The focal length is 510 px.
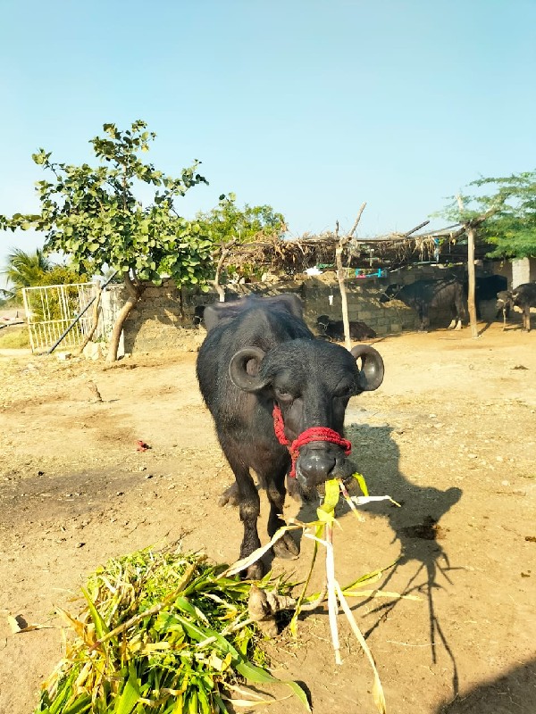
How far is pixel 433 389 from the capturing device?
30.3 ft

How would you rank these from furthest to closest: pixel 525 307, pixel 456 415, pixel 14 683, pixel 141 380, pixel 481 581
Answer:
pixel 525 307, pixel 141 380, pixel 456 415, pixel 481 581, pixel 14 683

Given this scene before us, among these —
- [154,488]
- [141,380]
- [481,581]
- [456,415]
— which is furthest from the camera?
[141,380]

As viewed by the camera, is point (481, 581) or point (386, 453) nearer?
point (481, 581)

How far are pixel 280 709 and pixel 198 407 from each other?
6.51m

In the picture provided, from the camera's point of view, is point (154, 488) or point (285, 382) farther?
point (154, 488)

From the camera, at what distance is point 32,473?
5957 mm

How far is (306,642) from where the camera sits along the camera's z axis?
115 inches

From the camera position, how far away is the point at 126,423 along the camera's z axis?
807 cm

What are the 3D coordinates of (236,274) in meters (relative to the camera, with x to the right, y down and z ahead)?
(-1.14, -2.98, 18.42)

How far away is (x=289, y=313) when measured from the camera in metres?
4.58

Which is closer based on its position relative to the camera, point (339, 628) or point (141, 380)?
point (339, 628)

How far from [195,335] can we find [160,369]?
3.33 m

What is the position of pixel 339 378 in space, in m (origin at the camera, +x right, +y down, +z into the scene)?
(0.40, 0.12, 2.83)

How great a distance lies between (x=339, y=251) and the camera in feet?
47.9

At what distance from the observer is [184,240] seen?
13.4 m

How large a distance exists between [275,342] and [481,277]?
61.0ft

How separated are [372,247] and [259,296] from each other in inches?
471

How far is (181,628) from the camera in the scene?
2.64 meters

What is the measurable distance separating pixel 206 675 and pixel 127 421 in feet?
19.9

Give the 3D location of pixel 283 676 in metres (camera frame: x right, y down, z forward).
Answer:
(0.08, 1.66, 2.65)

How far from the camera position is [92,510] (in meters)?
4.83

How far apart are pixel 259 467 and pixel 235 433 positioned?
0.31 m
